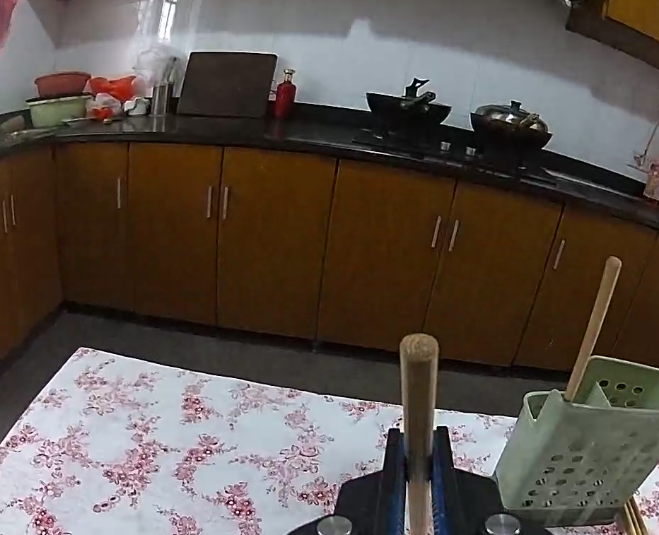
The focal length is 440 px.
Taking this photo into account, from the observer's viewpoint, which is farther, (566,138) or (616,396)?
(566,138)

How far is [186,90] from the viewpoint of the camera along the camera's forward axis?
1779 millimetres

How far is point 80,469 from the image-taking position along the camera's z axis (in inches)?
11.75

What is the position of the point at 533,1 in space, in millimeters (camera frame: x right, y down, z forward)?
(806, -1227, 1518)

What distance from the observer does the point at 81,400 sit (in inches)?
14.90

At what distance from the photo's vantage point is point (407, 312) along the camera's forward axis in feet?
4.952

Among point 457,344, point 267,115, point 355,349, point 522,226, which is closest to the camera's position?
point 522,226

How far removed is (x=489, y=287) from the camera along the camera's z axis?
1433 millimetres

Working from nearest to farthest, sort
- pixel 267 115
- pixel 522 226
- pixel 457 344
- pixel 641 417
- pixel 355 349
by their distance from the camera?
pixel 641 417
pixel 522 226
pixel 457 344
pixel 355 349
pixel 267 115

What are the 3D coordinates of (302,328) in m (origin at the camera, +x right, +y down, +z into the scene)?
(-0.101, 0.221, 1.585)

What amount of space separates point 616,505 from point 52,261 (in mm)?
1906

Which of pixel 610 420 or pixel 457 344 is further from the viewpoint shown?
pixel 457 344

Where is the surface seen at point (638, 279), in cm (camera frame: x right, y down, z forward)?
(113.9, 0.9, 133.2)

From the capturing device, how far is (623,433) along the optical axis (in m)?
0.237

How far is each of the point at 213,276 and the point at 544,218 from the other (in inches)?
45.78

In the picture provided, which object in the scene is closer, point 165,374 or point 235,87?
point 165,374

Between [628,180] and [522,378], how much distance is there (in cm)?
110.7

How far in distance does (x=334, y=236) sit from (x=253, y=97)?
0.809m

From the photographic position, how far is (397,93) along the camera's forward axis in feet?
5.775

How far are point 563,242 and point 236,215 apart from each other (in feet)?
3.635

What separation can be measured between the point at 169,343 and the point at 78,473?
1352 mm

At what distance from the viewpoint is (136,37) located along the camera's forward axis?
70.38 inches

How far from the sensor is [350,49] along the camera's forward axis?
1.721 metres
